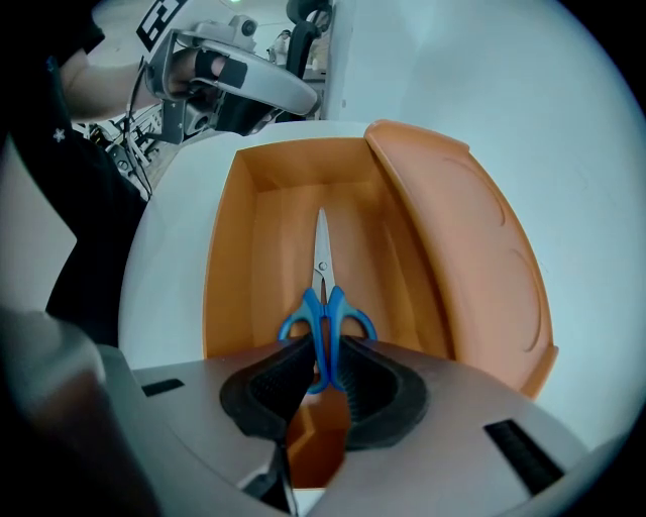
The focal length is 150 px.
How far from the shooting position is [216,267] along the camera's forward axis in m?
0.097

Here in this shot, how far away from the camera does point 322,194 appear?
185mm

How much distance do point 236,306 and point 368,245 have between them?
140 mm

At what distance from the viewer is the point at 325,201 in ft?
0.592

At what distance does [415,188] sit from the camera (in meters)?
0.109

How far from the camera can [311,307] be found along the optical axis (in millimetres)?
118

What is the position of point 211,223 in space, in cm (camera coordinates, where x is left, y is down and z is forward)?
(15.1, -4.8, 17.5)

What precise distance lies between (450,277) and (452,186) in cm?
9.8

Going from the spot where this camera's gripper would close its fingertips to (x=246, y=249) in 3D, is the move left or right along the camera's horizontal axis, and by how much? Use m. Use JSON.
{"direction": "left", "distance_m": 0.072}

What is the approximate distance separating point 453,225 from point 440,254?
0.035m

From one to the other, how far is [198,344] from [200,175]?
0.274m

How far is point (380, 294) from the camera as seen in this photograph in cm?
14.1

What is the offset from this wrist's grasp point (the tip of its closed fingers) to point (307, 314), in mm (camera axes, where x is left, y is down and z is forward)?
(6, -9, 11)

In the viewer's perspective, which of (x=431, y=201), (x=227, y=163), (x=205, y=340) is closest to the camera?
(x=205, y=340)

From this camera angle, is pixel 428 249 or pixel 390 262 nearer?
pixel 428 249

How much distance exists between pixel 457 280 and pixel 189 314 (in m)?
0.249

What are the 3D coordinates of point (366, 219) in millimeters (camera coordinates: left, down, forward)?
(-50, -46, 171)

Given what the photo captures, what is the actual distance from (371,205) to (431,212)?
0.087 meters

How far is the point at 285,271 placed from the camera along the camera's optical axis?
0.149m

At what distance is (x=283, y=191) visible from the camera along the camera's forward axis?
0.188 metres

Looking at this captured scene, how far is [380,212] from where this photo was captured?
175 mm

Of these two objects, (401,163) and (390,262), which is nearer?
(401,163)

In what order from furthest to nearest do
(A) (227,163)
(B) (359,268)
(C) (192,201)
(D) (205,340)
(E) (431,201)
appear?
(A) (227,163) → (C) (192,201) → (B) (359,268) → (E) (431,201) → (D) (205,340)

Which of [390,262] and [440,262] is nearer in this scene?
[440,262]

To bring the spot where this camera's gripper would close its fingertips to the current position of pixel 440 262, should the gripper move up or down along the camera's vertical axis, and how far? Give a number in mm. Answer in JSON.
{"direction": "up", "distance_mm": 51}

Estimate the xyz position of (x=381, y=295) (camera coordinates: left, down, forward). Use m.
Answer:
(-0.055, 0.035, 0.140)

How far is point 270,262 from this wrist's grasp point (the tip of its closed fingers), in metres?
0.084
